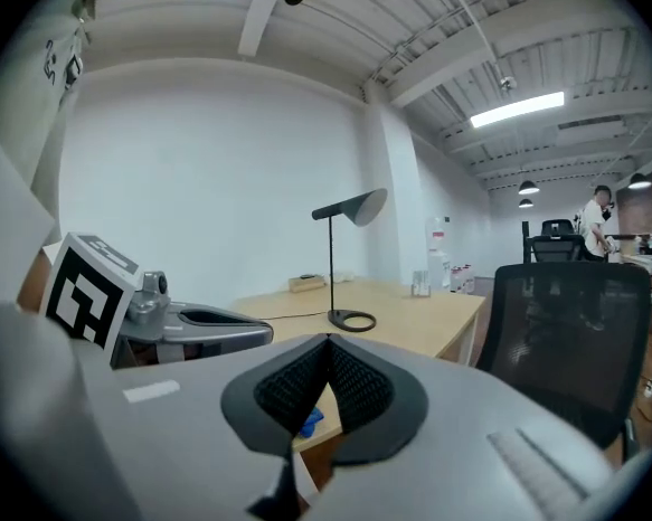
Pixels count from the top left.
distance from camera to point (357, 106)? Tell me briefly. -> The camera sees point (357, 106) at a depth of 57.7 inches.
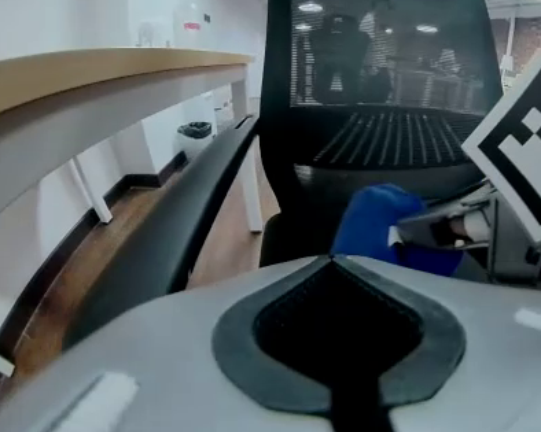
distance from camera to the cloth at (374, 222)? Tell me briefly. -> The camera sees the cloth at (374, 222) at a depth of 7.9 inches.
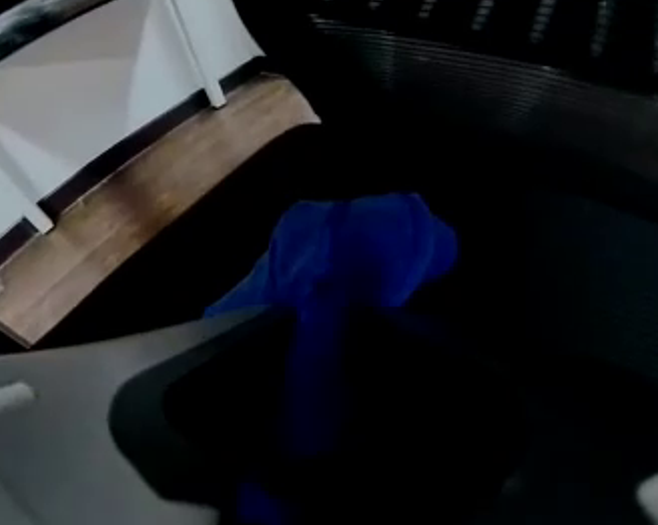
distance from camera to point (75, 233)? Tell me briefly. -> The camera sees point (75, 233) at a depth of 36.4 inches.
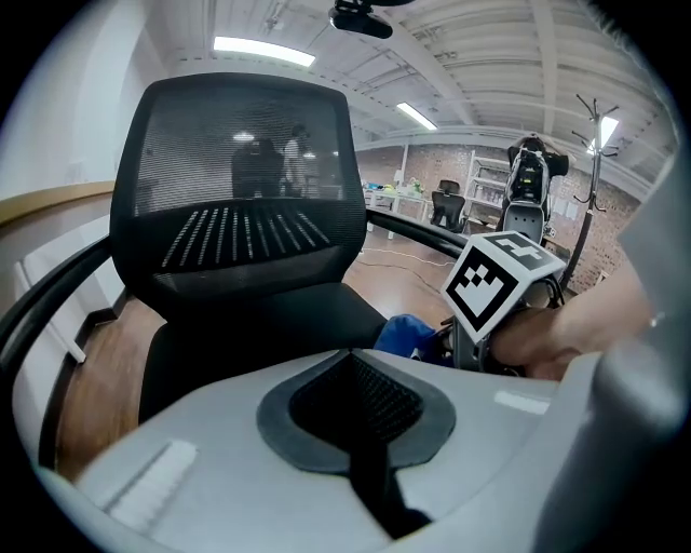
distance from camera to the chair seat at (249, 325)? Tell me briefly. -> The camera sees the chair seat at (249, 325) at a depth of 11.2 inches.
